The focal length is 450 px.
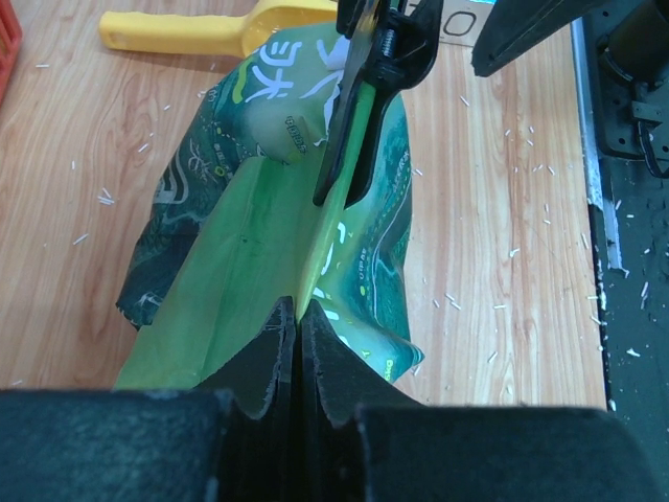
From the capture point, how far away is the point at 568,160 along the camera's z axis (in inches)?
15.65

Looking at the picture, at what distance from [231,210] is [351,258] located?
54 millimetres

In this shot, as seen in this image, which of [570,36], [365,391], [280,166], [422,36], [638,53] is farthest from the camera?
[570,36]

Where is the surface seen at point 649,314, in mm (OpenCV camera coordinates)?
(240, 49, 361)

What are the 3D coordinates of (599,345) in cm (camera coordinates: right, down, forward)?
(19.6, 7.0, 34.7)

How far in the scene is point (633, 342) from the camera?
0.351 m

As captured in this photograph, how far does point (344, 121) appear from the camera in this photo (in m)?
0.140

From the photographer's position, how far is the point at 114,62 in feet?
1.138

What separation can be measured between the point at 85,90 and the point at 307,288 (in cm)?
30.6

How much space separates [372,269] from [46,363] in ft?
0.710

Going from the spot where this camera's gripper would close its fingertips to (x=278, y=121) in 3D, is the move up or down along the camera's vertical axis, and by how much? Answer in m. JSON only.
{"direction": "up", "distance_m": 0.071}

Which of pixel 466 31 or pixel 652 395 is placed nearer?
pixel 652 395

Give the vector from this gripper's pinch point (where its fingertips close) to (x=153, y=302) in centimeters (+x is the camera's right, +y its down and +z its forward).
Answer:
(-6.8, 0.4, 4.6)

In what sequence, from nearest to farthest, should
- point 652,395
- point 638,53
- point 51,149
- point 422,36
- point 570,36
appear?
1. point 422,36
2. point 51,149
3. point 652,395
4. point 638,53
5. point 570,36

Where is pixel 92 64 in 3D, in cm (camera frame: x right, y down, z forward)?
(-19.1, -14.8, 34.3)

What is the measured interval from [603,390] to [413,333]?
0.476 feet

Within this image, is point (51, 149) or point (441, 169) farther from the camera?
point (441, 169)

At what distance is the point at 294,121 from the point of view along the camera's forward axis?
178mm

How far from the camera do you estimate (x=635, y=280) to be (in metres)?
0.368

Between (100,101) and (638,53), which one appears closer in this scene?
(100,101)

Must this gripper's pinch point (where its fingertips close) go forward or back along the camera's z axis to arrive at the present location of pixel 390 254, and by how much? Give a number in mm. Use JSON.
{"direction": "forward", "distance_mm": 92}

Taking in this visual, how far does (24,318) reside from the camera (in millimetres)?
277

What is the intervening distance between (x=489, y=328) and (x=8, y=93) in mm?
399

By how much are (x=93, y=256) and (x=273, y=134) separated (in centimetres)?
18.8

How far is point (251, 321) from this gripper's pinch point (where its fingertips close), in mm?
19

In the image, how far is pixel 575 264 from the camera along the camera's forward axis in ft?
1.201

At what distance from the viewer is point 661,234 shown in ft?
1.264
